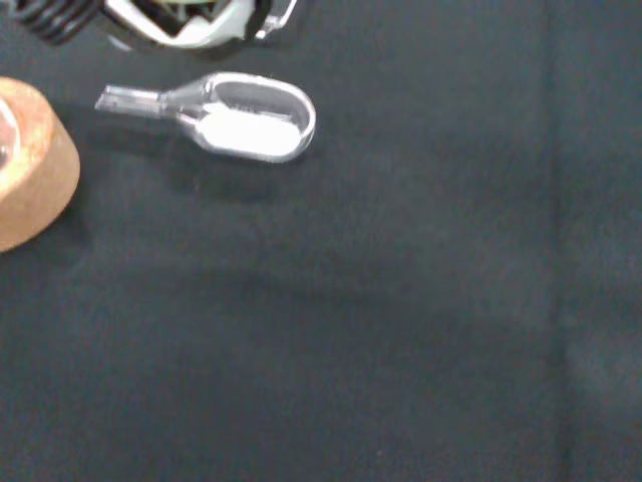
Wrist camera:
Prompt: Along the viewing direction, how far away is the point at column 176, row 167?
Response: 283 mm

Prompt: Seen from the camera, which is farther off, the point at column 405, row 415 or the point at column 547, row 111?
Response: the point at column 547, row 111

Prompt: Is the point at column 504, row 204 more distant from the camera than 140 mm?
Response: yes

